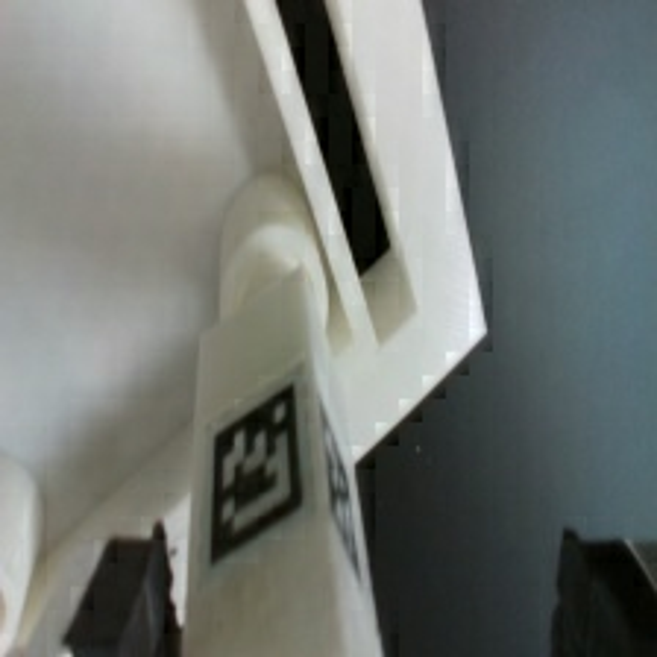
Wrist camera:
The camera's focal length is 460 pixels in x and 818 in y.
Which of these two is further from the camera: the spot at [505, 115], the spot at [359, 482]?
the spot at [359, 482]
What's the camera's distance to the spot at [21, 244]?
14.4 cm
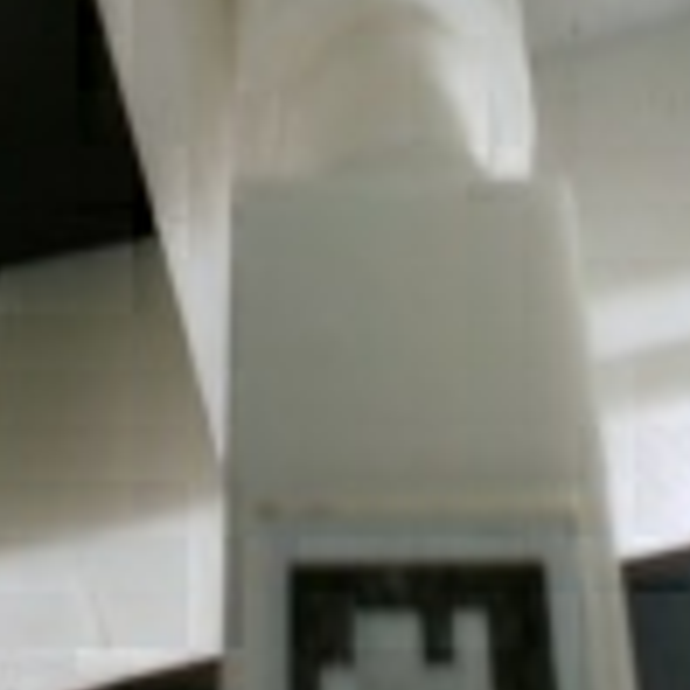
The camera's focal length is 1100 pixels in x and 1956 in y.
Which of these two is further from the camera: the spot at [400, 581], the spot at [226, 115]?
the spot at [226, 115]
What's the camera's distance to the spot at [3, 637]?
15.7 cm
